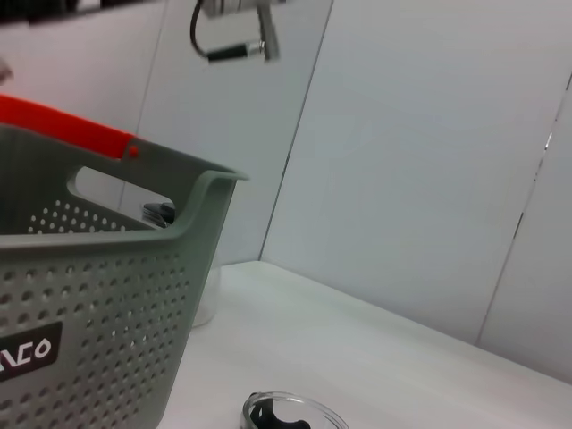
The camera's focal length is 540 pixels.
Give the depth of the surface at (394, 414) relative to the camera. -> 52.9 cm
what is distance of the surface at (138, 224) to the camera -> 43.5 cm
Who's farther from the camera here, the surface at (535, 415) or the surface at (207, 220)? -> the surface at (535, 415)
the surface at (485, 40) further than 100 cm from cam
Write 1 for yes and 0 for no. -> 0
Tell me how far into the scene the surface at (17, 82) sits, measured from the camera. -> 48.1 cm
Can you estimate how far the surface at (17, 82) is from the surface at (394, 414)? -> 46.1 cm
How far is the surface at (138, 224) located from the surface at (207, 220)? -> 11.9 cm
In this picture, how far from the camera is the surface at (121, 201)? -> 63.7 cm
